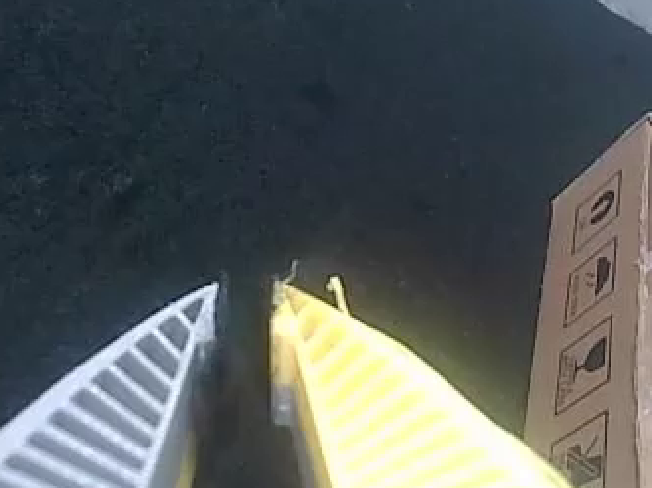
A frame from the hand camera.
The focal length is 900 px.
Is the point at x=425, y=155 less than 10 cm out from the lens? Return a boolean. false
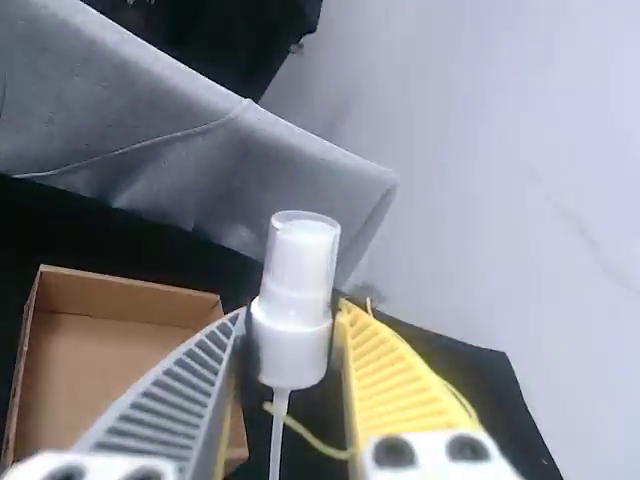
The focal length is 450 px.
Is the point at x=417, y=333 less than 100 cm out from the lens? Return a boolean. true
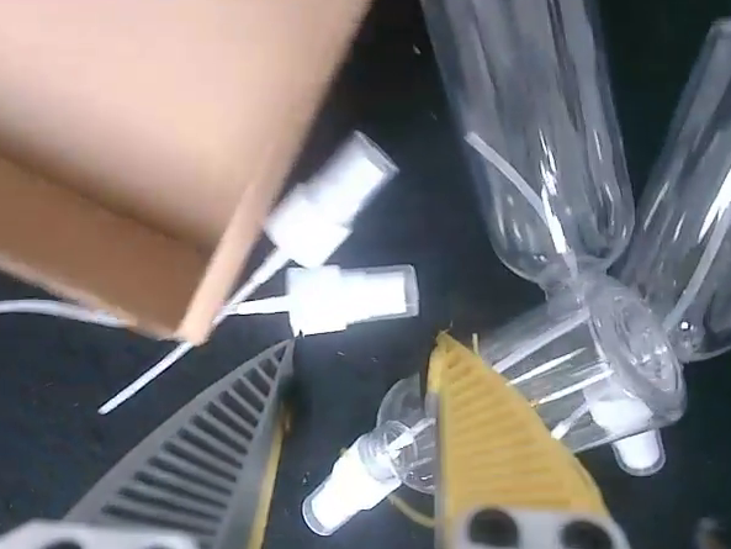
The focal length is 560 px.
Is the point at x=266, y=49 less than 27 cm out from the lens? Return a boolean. true
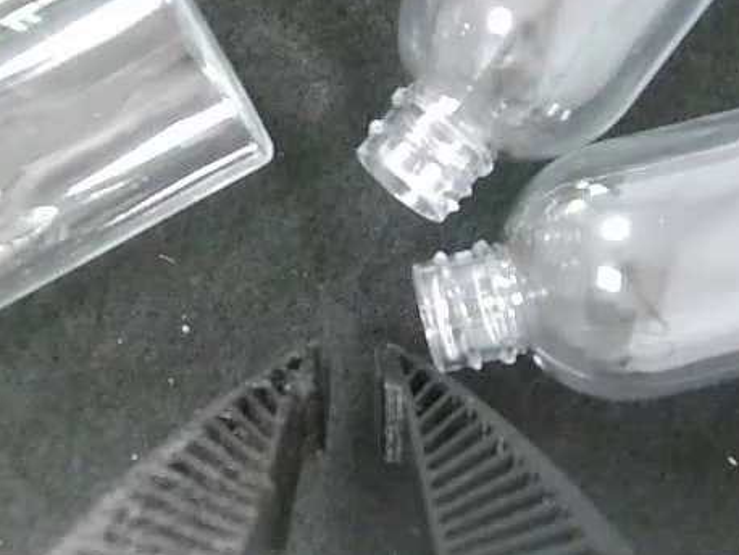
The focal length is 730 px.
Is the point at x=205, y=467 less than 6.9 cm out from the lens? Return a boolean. false
